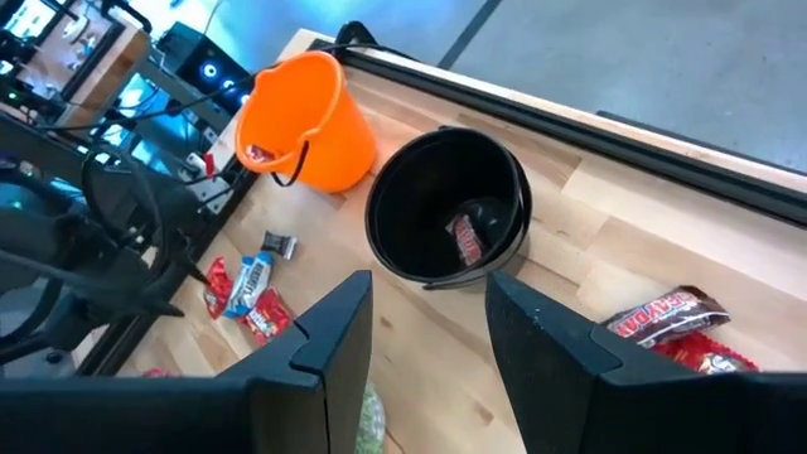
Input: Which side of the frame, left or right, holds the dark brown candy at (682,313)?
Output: right
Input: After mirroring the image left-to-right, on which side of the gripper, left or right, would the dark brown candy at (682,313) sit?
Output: left
